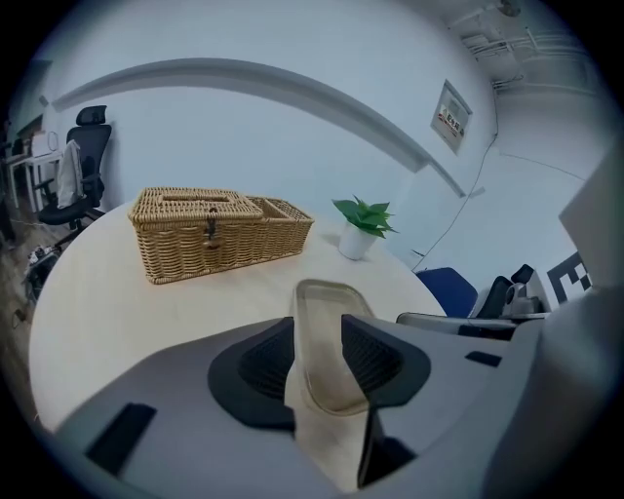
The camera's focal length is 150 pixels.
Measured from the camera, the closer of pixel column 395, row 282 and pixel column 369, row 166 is pixel column 395, row 282.
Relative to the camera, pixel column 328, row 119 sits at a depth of 81.1cm.
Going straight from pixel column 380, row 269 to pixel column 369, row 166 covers 91.3cm.
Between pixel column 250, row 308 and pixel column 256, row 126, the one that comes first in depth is pixel column 250, row 308.
